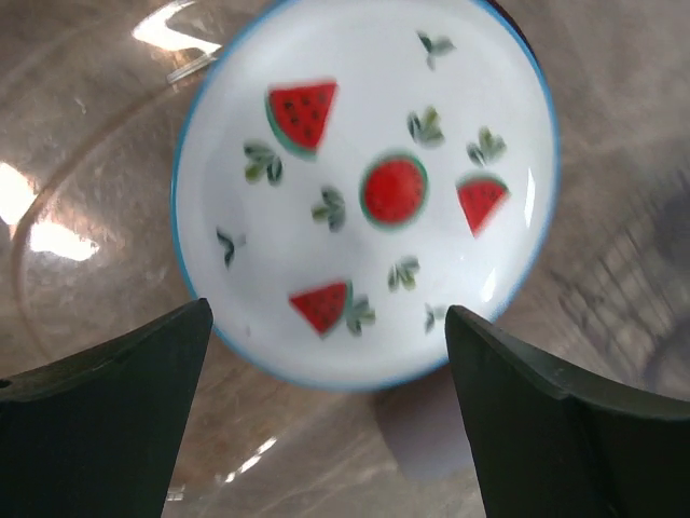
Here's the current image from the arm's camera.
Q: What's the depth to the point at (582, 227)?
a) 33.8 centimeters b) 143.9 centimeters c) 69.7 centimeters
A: a)
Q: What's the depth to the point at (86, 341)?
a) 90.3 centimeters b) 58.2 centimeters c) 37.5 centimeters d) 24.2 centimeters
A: d)
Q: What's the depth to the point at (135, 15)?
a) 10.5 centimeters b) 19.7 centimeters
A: b)
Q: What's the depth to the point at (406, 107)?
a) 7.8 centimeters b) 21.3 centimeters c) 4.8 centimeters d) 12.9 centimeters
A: b)
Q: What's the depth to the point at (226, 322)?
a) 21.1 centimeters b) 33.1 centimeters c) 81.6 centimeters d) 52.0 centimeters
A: a)
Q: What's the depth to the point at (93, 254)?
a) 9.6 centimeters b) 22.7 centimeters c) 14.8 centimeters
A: b)
